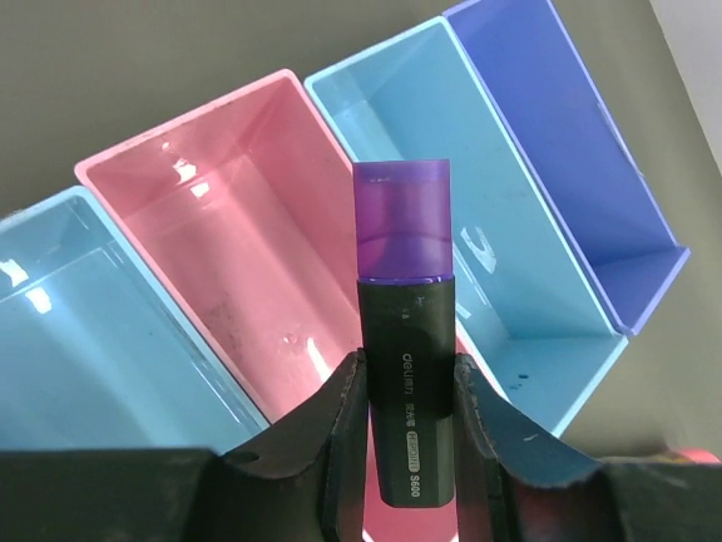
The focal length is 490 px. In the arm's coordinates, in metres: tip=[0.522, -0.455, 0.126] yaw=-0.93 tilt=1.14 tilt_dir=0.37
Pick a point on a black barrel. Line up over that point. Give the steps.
Black barrel: pixel (404, 377)
Spot straight below the gripper: (313, 376)
Error right in the picture: about -0.012 m (measured parallel to the ground, though from here the point appears right of the landing spot)
Error up in the picture: about -0.004 m
Picture right, in the arm's axes = (cos(yaw), sin(yaw)) = (cos(-0.93), sin(-0.93)) = (0.598, -0.802)
Picture up, in the arm's axes = (-sin(yaw), cos(yaw)) = (0.802, 0.598)
Move = error right * picture right + error up * picture up = -0.012 * (0.598, -0.802) + (-0.004) * (0.802, 0.598) = (-0.010, 0.007) m
Target = tip + move = (0.522, -0.455) + (-0.010, 0.007) = (0.512, -0.448) m
Length of the move = sqrt((-0.010)^2 + 0.007^2) = 0.012 m
Lined up already (within 0.02 m)? 0.012 < 0.02, so yes
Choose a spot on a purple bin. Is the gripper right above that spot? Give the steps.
Purple bin: pixel (564, 138)
Spot straight below the gripper: (313, 376)
Error right in the picture: about 0.126 m
Error up in the picture: about 0.134 m
Picture right, in the arm's axes = (cos(yaw), sin(yaw)) = (cos(-0.93), sin(-0.93)) = (0.598, -0.802)
Picture up, in the arm's axes = (-sin(yaw), cos(yaw)) = (0.802, 0.598)
Move = error right * picture right + error up * picture up = 0.126 * (0.598, -0.802) + 0.134 * (0.802, 0.598) = (0.183, -0.021) m
Target = tip + move = (0.522, -0.455) + (0.183, -0.021) = (0.705, -0.476) m
Length of the move = sqrt(0.183^2 + (-0.021)^2) = 0.184 m
Lined up (within 0.02 m)? 0.184 >= 0.02, so no
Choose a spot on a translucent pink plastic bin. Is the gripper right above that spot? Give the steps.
Translucent pink plastic bin: pixel (213, 239)
Spot straight below the gripper: (313, 376)
Error right in the picture: about -0.049 m
Error up in the picture: about 0.059 m
Picture right, in the arm's axes = (cos(yaw), sin(yaw)) = (cos(-0.93), sin(-0.93)) = (0.598, -0.802)
Picture up, in the arm's axes = (-sin(yaw), cos(yaw)) = (0.802, 0.598)
Move = error right * picture right + error up * picture up = -0.049 * (0.598, -0.802) + 0.059 * (0.802, 0.598) = (0.018, 0.075) m
Target = tip + move = (0.522, -0.455) + (0.018, 0.075) = (0.540, -0.380) m
Length of the move = sqrt(0.018^2 + 0.075^2) = 0.077 m
Lined up (within 0.02 m)? 0.077 >= 0.02, so no
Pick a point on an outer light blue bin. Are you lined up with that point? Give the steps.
Outer light blue bin: pixel (88, 351)
Spot straight below the gripper: (313, 376)
Error right in the picture: about -0.089 m
Error up in the picture: about 0.008 m
Picture right, in the arm's axes = (cos(yaw), sin(yaw)) = (cos(-0.93), sin(-0.93)) = (0.598, -0.802)
Picture up, in the arm's axes = (-sin(yaw), cos(yaw)) = (0.802, 0.598)
Move = error right * picture right + error up * picture up = -0.089 * (0.598, -0.802) + 0.008 * (0.802, 0.598) = (-0.047, 0.076) m
Target = tip + move = (0.522, -0.455) + (-0.047, 0.076) = (0.475, -0.379) m
Length of the move = sqrt((-0.047)^2 + 0.076^2) = 0.089 m
Lined up (within 0.02 m)? 0.089 >= 0.02, so no
